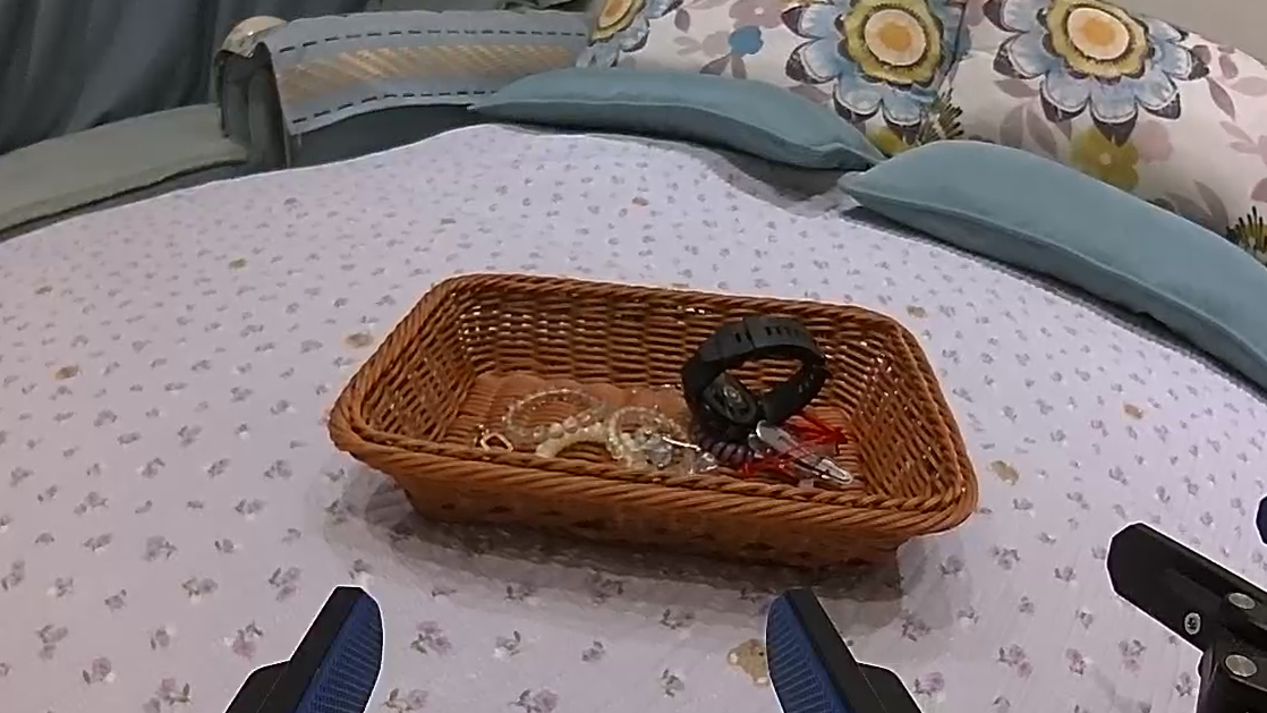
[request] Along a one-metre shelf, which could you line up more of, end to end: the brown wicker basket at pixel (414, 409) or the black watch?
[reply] the black watch
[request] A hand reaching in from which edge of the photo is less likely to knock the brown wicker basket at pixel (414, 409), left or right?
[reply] right
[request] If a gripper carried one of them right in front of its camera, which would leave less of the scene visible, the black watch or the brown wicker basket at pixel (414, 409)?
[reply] the brown wicker basket
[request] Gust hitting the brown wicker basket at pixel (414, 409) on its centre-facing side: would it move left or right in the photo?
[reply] left
